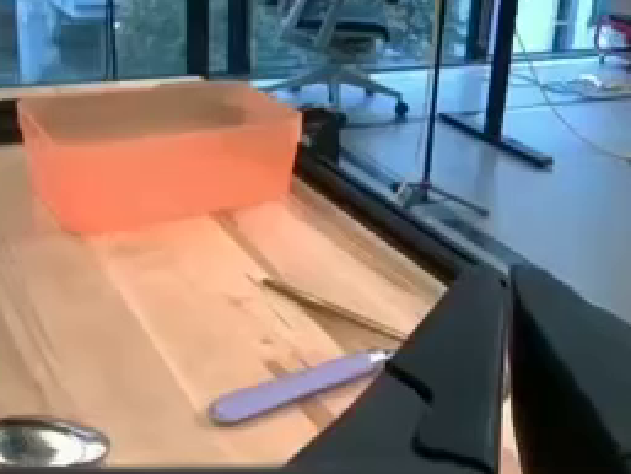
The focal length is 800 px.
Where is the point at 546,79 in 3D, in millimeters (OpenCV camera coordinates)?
(1330, -901, 4395)

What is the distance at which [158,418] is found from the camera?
39.4 centimetres

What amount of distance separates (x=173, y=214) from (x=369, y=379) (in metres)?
0.234

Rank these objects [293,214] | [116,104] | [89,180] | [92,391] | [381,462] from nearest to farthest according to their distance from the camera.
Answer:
1. [381,462]
2. [92,391]
3. [89,180]
4. [293,214]
5. [116,104]

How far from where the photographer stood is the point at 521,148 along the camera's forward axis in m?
3.360

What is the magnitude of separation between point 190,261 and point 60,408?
158 millimetres

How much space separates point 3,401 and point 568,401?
37.8cm

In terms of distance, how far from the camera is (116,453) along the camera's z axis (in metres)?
0.373

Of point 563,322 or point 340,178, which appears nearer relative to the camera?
point 563,322

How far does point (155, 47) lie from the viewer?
336.6 centimetres

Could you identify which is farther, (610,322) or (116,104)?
(116,104)

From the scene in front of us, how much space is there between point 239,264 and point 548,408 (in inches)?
18.28

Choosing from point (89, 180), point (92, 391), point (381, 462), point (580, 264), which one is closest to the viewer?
point (381, 462)

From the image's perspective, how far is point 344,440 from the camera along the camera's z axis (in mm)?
63

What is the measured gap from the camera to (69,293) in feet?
1.632

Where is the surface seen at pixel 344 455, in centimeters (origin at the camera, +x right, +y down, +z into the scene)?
(0.2, 1.6, 6.0)

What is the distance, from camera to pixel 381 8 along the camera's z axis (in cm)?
365.6

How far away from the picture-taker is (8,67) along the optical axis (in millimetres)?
3465

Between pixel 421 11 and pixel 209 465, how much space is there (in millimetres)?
3687

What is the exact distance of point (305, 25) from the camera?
3.586m

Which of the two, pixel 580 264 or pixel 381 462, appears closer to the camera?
pixel 381 462

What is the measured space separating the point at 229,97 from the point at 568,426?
0.655m

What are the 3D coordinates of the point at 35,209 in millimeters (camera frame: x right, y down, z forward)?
(-197, -21, 607)
